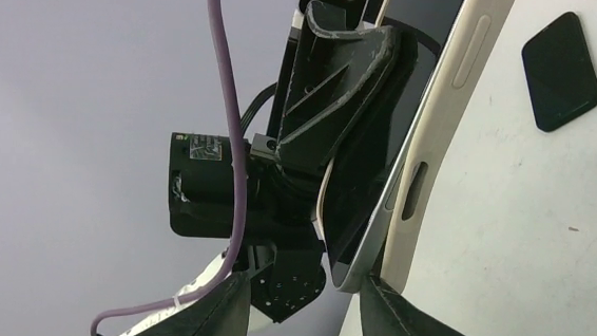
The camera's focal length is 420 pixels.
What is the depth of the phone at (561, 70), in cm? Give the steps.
Physical span ≈ 7.8 cm
Edge pixels: (528, 80), (592, 62)
Span in pixels = √((592 − 528)² + (80 − 62)²) = 66 px
Depth = focal length × physical span ÷ span in pixels = 420 × 7.8 ÷ 66 = 49.6 cm
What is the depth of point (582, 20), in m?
0.508
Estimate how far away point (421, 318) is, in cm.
9.8
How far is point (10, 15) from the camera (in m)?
0.582
